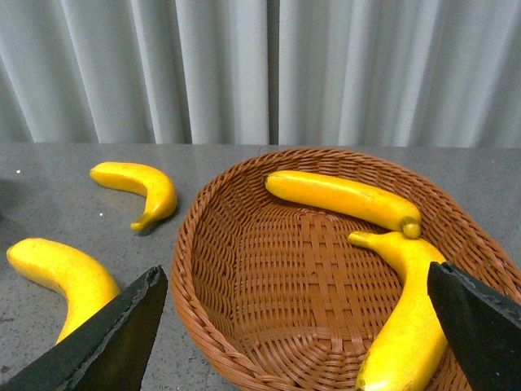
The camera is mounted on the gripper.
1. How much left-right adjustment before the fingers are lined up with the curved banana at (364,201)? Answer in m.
Right by 0.105m
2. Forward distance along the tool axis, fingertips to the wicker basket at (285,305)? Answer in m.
About 0.120m
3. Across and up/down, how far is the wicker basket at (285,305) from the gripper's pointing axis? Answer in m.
Right by 0.013m / down by 0.149m
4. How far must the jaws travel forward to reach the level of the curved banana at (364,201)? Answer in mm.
About 231mm
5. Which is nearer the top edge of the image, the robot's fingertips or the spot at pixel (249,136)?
The spot at pixel (249,136)
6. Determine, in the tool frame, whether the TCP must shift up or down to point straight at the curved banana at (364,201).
Down
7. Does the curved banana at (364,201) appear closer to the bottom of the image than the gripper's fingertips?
No
